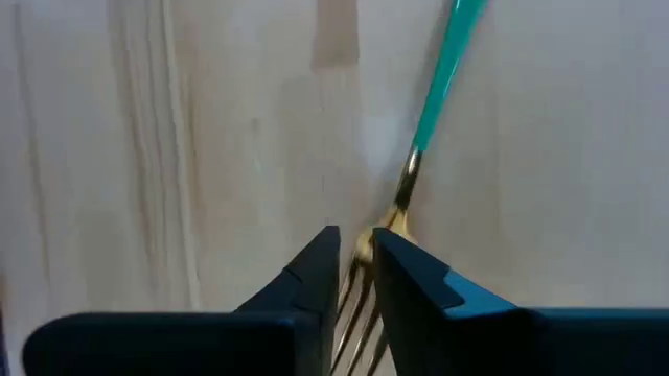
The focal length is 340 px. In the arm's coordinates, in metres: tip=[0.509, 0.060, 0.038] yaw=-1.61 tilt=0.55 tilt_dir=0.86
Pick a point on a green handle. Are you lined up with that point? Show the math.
Green handle: pixel (444, 73)
Going straight down, the gripper lands at: (390, 233)
Gap right in the picture ≈ 0.021 m
Gap up in the picture ≈ 0.058 m
Picture right, in the arm's axes = (cos(yaw), sin(yaw)) = (cos(-1.61), sin(-1.61)) = (-0.039, -0.999)
Picture up, in the arm's axes = (-sin(yaw), cos(yaw)) = (0.999, -0.039)
Move = gap right · picture right + gap up · picture up = 0.021 · (-0.039, -0.999) + 0.058 · (0.999, -0.039) = (0.057, -0.023) m
New position = tip + move = (0.509, 0.060) + (0.057, -0.023) = (0.566, 0.037) m
Distance to move = √(0.057² + (-0.023)²) = 0.061 m
Lined up (within 0.02 m)? 0.061 ≥ 0.02, so no
